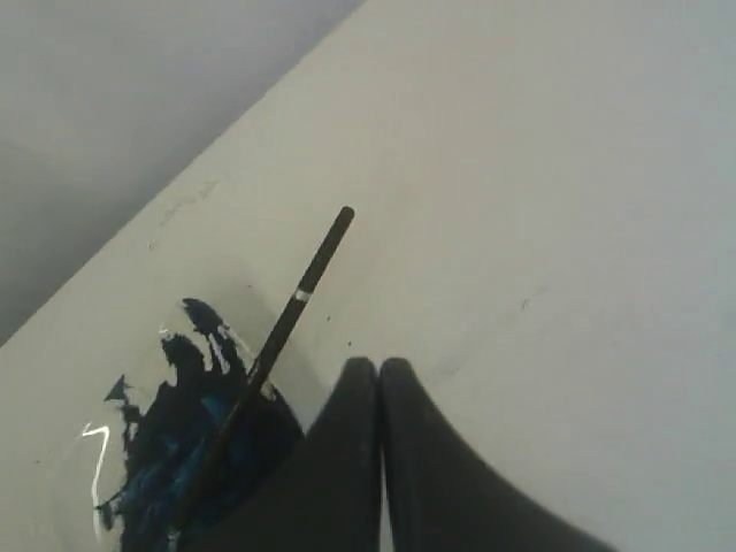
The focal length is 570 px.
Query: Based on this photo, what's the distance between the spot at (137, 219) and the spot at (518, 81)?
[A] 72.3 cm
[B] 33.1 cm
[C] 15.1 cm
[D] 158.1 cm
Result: [B]
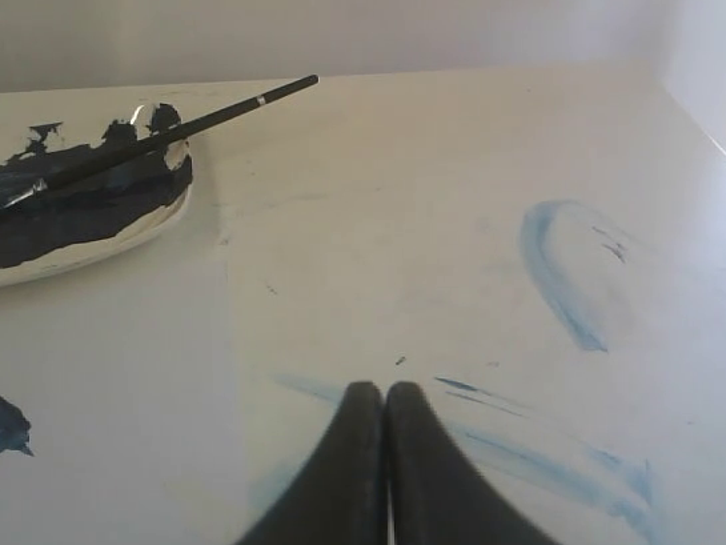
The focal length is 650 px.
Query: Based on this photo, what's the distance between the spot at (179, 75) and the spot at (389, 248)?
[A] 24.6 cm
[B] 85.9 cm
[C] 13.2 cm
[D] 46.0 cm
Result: [D]
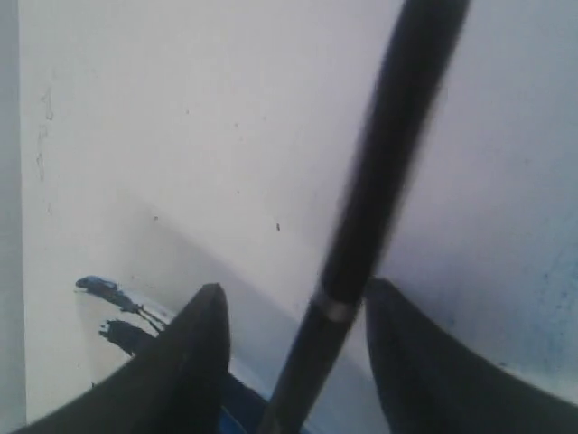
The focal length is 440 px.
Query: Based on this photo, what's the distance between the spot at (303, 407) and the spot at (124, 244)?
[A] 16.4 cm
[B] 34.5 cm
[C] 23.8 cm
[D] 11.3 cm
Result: [D]
